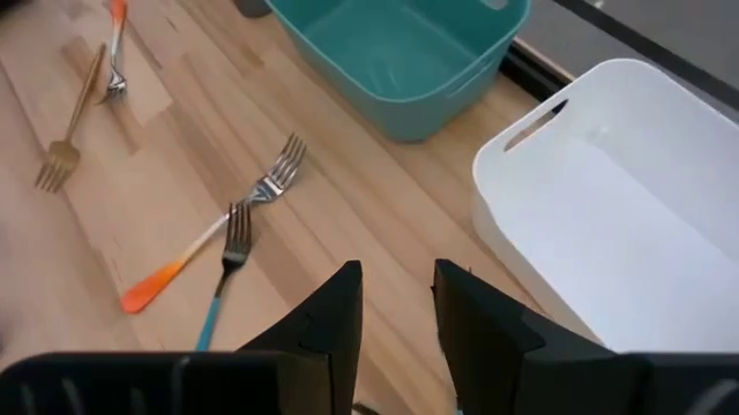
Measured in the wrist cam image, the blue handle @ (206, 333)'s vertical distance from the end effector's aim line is 137 mm down.
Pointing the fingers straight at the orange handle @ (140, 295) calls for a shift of 199 mm left and 120 mm down.
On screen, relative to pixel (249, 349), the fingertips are higher.
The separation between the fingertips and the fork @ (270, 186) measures 243 mm.
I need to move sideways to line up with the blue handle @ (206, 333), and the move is 136 mm left.
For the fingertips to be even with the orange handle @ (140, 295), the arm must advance 168 mm.
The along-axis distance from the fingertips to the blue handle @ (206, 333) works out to 141 mm.
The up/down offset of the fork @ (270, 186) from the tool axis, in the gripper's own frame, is 41 mm down.
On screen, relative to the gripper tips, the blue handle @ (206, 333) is lower.
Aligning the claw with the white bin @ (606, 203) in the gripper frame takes 170 mm right and 38 mm down.
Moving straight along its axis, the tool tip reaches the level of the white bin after 169 mm.
